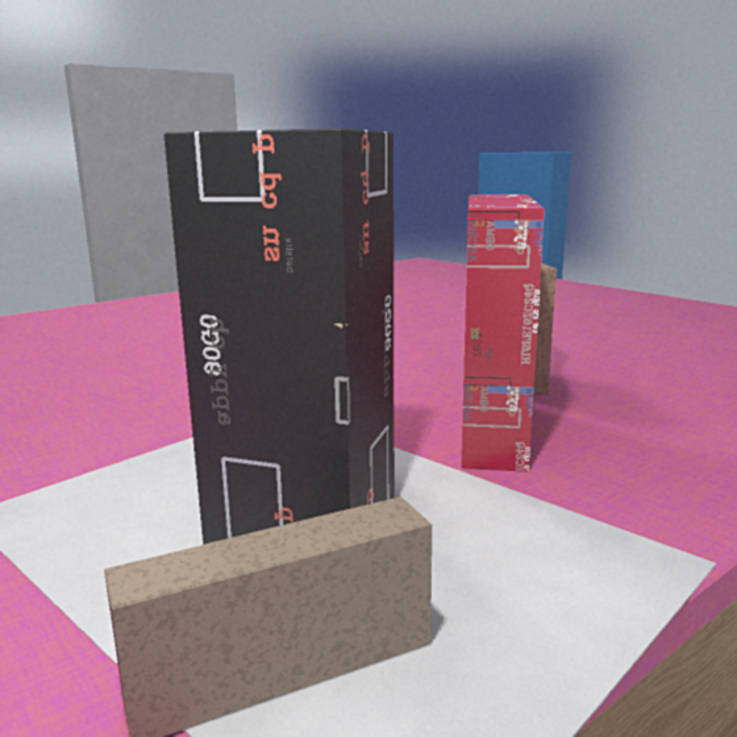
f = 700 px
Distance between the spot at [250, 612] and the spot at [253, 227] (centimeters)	16.6
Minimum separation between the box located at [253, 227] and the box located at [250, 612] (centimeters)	3.2
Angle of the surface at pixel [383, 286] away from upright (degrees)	0
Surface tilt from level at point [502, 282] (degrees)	90
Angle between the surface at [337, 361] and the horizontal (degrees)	90
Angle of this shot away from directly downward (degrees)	73
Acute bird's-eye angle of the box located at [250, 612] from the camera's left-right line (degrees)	25
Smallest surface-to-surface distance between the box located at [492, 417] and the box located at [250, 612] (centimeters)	16.6
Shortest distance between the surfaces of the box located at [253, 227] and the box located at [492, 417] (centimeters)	7.7
